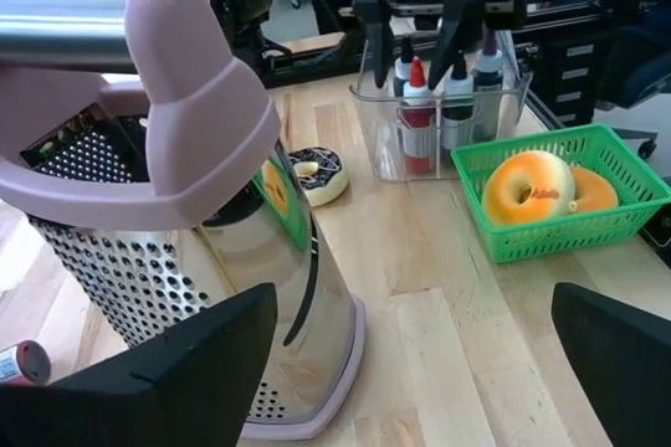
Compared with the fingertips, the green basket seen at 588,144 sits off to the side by 0.191 meters to the right.
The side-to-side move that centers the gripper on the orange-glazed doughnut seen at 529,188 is 0.118 meters to the right.
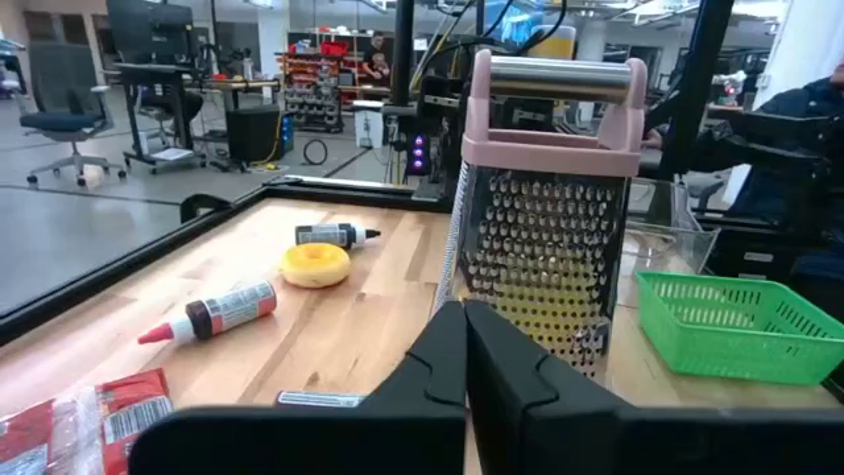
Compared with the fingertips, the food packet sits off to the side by 0.237 meters to the left.
